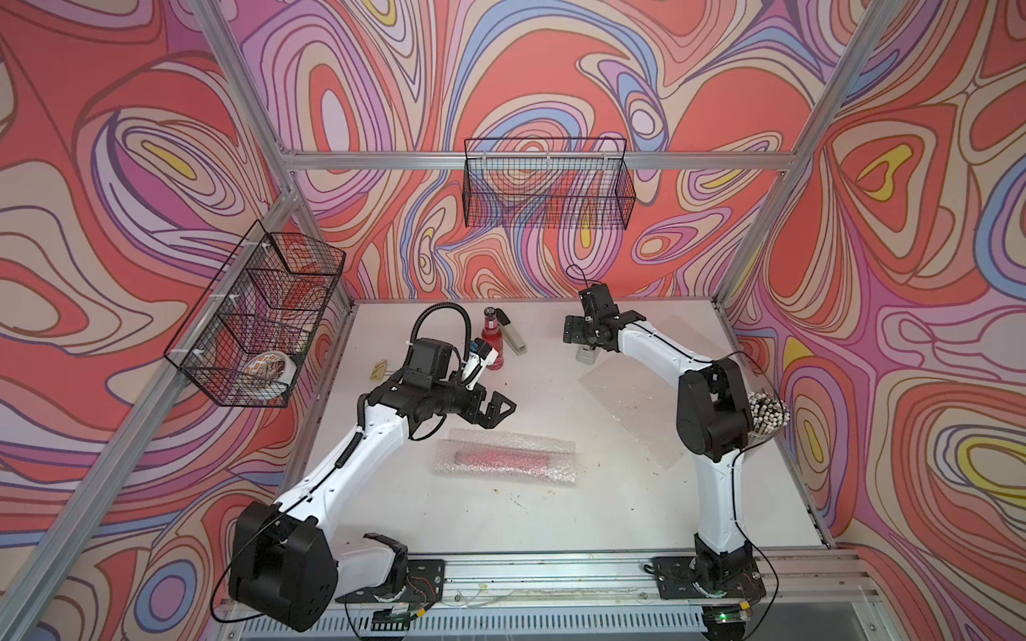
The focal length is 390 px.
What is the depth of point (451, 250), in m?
1.130
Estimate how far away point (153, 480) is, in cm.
60.3
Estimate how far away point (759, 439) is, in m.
0.810
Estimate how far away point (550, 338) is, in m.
1.123
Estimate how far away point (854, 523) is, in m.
0.782
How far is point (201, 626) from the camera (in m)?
0.686
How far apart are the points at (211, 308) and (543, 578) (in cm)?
79.5
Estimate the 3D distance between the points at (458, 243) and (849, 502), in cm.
107.9
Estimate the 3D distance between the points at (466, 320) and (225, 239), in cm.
50.3
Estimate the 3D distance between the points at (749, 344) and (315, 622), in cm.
117.0
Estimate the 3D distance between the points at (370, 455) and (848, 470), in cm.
91.8
